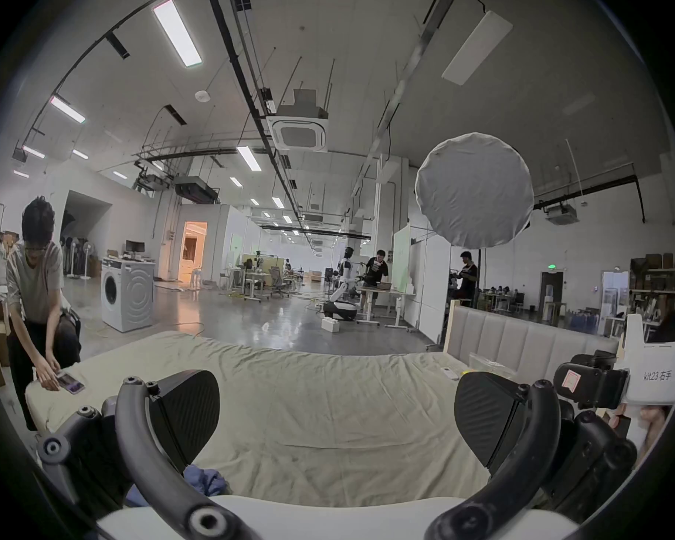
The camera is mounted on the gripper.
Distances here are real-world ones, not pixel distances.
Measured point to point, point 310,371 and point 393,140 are 6.4m apart.
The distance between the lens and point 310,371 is 1.0m.
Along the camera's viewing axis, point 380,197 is 6.3m out.
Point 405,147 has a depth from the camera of 5.6m.
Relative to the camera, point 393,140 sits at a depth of 5.3m.
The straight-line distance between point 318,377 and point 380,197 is 6.3m.
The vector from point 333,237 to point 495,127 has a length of 6.5m.
